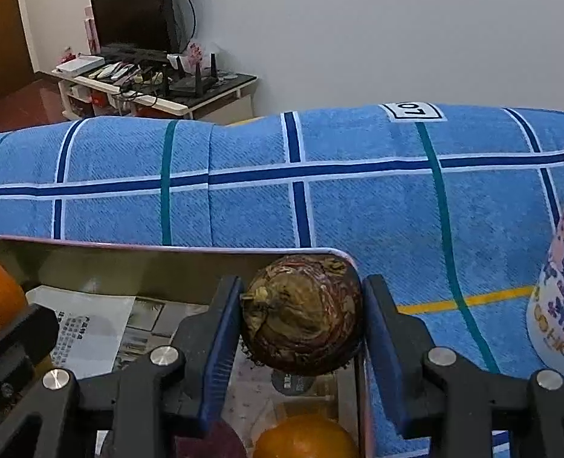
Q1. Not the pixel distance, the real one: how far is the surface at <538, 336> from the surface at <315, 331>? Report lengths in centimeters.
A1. 12.9 cm

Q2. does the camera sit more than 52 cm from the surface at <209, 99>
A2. yes

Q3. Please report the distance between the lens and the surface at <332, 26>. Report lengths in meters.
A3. 1.113 m

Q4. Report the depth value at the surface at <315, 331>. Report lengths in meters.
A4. 0.103 m

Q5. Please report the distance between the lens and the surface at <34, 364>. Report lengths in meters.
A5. 0.100 m

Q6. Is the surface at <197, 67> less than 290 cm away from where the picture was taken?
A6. yes

